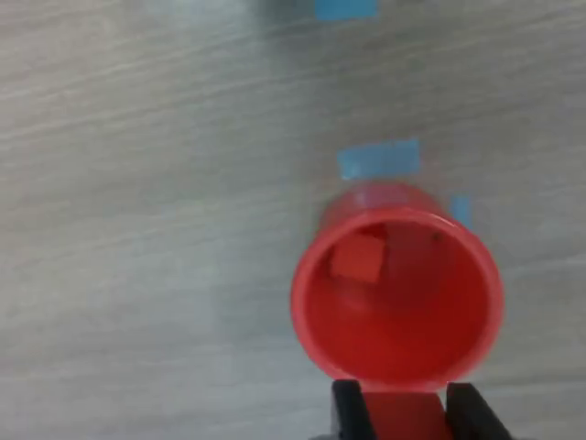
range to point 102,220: 33.4 cm.
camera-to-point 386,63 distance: 29.1 cm.
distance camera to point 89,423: 38.5 cm.
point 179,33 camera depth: 29.5 cm.
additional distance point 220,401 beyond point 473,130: 7.1 cm.
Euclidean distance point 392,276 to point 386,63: 11.9 cm.
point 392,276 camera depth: 32.5 cm.
